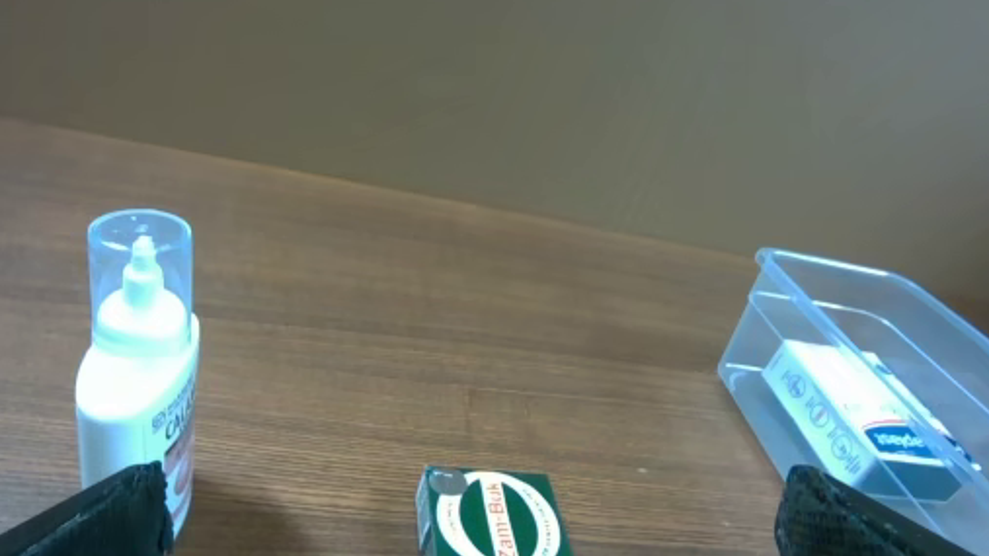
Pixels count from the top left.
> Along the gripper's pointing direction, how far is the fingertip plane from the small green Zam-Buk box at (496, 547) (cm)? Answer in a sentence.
For the fingertips to be even with the small green Zam-Buk box at (496, 547), the arm must advance 11.3 cm.
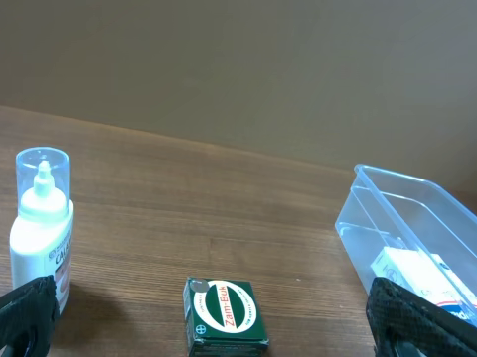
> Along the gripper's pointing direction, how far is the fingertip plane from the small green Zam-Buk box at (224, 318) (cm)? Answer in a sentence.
For the fingertips to be even with the small green Zam-Buk box at (224, 318), the arm must advance 11.2 cm.
